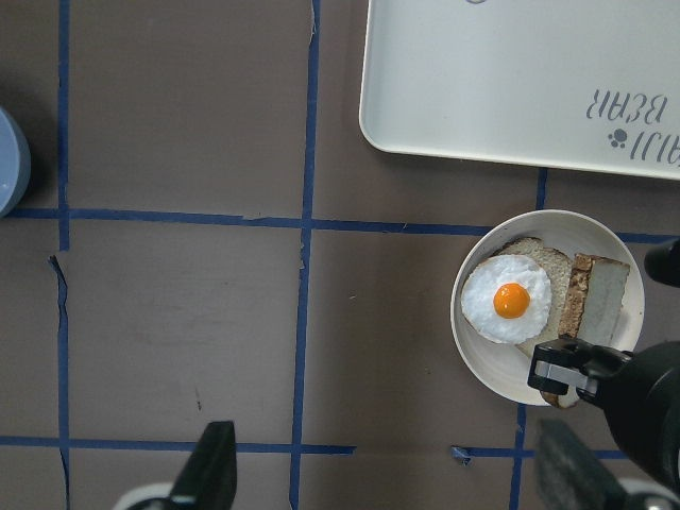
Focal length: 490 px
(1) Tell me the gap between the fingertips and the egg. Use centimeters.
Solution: 35.6
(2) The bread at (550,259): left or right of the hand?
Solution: right
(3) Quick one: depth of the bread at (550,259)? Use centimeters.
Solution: 49.9
